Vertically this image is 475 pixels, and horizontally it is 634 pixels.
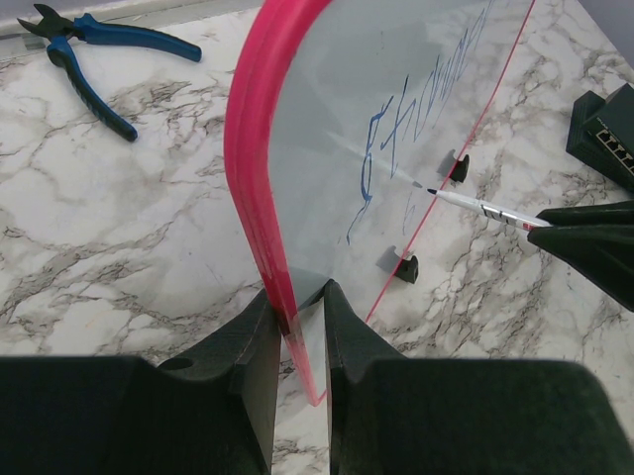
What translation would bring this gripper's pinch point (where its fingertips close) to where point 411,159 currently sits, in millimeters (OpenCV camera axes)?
(50, -58, 36)

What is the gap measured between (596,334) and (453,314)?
0.184 m

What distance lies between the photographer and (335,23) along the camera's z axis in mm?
72

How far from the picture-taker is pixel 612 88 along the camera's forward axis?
58.9 centimetres

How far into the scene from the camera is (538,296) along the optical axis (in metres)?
0.420

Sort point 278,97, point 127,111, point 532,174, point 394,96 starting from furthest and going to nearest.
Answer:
point 532,174
point 127,111
point 394,96
point 278,97

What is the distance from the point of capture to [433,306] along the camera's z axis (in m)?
0.379

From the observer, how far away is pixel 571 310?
427mm

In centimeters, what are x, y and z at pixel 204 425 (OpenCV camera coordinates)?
(-1.5, 2.3, 4.9)

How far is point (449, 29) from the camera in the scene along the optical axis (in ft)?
0.457

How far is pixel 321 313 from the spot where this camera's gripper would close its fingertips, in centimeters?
1.7

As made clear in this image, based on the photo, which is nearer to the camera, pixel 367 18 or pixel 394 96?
pixel 367 18

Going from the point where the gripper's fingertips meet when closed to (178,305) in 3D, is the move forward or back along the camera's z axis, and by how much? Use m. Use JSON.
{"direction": "forward", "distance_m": 0.162}

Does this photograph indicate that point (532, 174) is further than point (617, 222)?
Yes

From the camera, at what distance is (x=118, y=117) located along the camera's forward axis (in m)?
0.333

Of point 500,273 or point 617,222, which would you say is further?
point 500,273

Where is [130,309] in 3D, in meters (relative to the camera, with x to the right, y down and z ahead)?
(-0.148, 0.052, 0.300)

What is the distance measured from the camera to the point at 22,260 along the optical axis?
0.952ft

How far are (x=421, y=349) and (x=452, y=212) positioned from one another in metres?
0.155

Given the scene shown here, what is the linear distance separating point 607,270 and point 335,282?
0.197m

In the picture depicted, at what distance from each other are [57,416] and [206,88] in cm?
40.3

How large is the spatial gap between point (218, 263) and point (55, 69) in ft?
0.760

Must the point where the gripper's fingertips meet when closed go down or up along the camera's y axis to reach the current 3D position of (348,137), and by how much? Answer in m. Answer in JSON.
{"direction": "up", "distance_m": 0.046}

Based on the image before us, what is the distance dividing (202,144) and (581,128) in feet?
1.549

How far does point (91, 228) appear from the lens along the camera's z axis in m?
0.311

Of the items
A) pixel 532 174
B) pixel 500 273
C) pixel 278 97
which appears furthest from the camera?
pixel 532 174

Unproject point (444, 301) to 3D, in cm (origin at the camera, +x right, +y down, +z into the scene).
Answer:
(12.3, 5.9, 38.4)
